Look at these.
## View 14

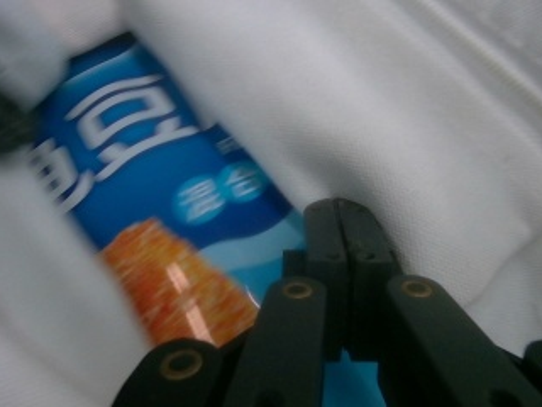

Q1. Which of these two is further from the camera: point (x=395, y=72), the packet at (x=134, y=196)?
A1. My answer is the packet at (x=134, y=196).

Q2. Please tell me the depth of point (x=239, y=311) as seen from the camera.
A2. Roughly 10.7 centimeters from the viewpoint.

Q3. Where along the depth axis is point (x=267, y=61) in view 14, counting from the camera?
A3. I'd estimate 12.1 centimeters.

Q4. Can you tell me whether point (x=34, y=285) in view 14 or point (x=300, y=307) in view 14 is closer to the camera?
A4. Point (x=300, y=307) in view 14 is nearer the lens.

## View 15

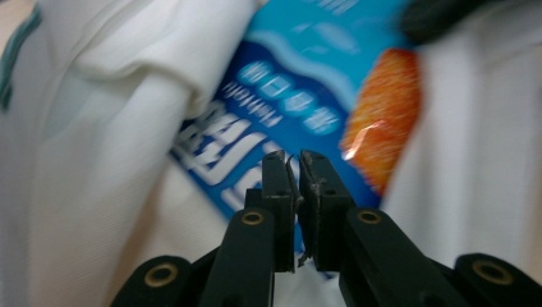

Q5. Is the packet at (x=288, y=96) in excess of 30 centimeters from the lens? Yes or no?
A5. no

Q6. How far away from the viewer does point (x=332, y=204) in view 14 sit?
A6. That's 9.6 centimeters.

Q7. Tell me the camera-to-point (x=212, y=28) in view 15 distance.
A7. It's roughly 14.7 centimeters from the lens.

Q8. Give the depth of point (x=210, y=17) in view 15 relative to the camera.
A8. It's about 14.7 centimeters away.

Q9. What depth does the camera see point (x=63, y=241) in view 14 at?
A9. Depth: 12.5 centimeters.

